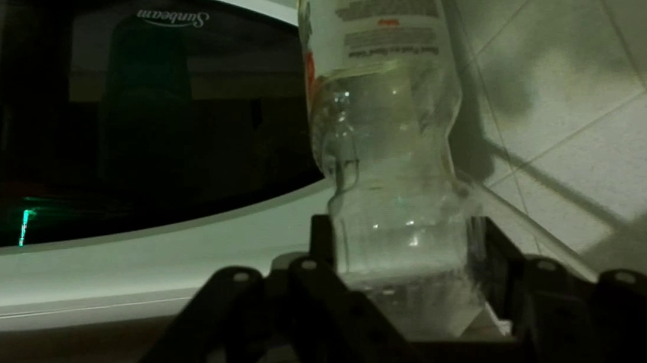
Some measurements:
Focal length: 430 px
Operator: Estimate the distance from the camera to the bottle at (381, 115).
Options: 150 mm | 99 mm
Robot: 150 mm
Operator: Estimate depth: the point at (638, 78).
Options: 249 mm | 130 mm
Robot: 249 mm
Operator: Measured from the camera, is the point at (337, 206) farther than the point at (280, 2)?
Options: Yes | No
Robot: No
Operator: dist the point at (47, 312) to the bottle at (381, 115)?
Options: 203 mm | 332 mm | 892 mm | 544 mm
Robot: 203 mm
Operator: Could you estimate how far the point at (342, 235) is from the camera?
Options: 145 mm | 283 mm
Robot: 145 mm
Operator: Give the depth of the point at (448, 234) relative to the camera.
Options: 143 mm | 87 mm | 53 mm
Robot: 143 mm
